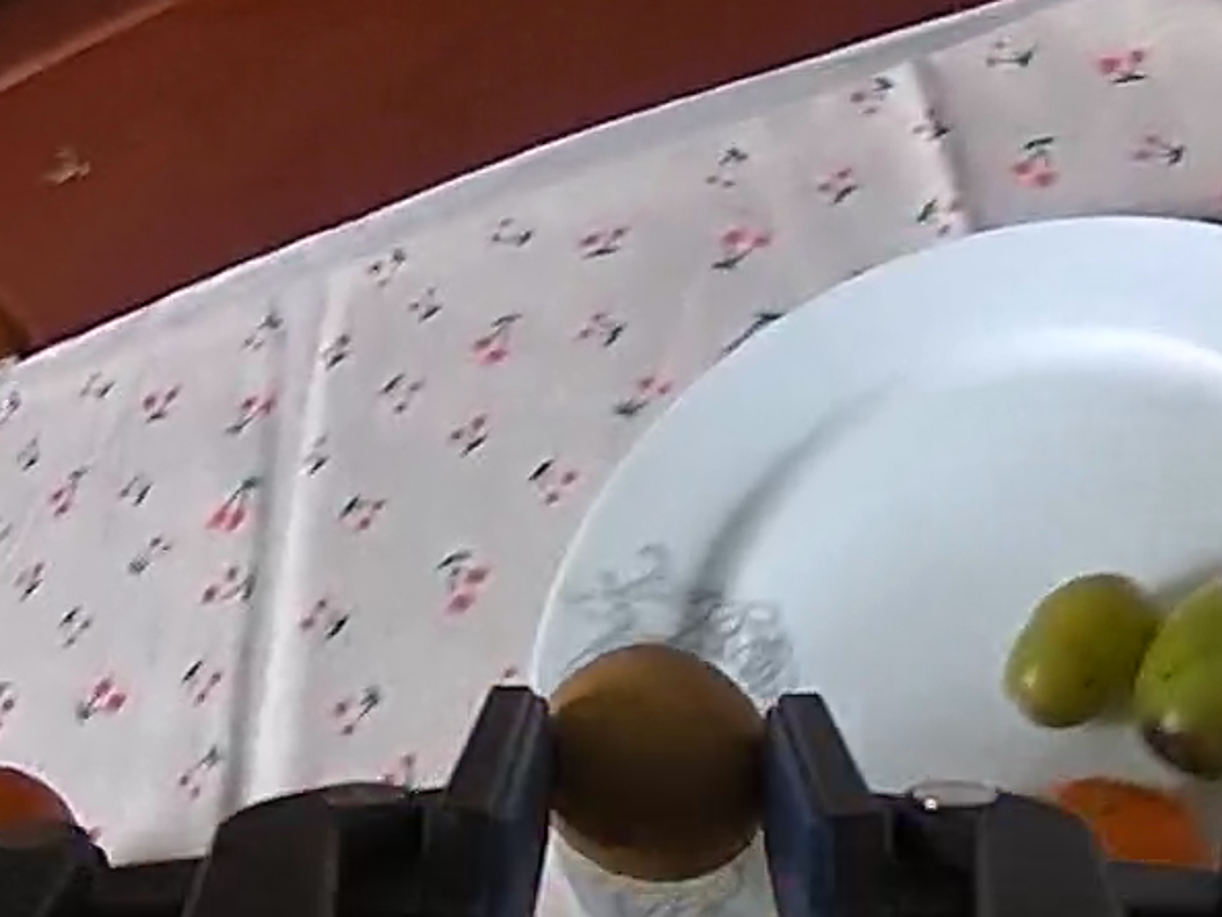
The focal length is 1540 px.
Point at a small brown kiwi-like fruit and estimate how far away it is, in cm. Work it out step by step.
Location: (648, 724)
Endpoints: (655, 643), (655, 878)
Size in pixels = 878 - 643 = 235 px
Physical size: about 2.3 cm
Distance from the camera = focal length * physical size / size in pixels = 1540 * 2.3 / 235 = 15.1 cm
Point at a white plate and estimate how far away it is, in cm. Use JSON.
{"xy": [854, 510], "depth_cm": 33.0}
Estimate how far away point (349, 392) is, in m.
0.432
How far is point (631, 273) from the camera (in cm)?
41.9
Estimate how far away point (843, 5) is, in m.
0.429
